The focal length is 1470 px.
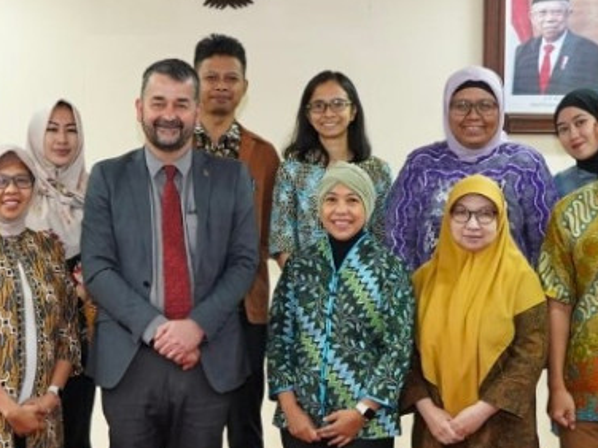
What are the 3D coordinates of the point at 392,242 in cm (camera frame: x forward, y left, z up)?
(474, -30, -6)

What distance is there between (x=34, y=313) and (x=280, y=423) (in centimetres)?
79

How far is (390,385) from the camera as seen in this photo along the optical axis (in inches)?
161

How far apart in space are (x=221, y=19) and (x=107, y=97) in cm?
67

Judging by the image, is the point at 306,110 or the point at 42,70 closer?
the point at 306,110

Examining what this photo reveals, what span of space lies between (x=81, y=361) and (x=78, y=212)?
2.59ft

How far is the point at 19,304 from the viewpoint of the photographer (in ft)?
13.0

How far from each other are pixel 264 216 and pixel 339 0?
2.24 m

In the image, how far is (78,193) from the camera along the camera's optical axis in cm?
499

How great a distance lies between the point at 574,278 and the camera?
421cm

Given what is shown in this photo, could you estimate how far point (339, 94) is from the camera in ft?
16.1

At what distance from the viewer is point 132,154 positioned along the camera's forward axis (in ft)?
13.8

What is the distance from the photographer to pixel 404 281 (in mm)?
4152

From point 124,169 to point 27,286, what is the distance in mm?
456

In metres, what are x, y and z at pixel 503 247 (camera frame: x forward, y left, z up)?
(4.18, -0.58, -0.07)

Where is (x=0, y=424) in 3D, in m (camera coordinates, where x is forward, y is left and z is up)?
(3.92, 0.80, -0.54)

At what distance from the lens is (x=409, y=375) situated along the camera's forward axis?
13.9ft

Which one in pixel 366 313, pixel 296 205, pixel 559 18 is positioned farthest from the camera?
pixel 559 18

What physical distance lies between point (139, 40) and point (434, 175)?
9.07ft

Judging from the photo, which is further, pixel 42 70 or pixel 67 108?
pixel 42 70

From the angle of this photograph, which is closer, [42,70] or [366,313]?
[366,313]

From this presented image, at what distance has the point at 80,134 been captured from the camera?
502 centimetres

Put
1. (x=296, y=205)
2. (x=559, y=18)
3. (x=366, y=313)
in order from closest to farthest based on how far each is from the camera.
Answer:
(x=366, y=313) → (x=296, y=205) → (x=559, y=18)
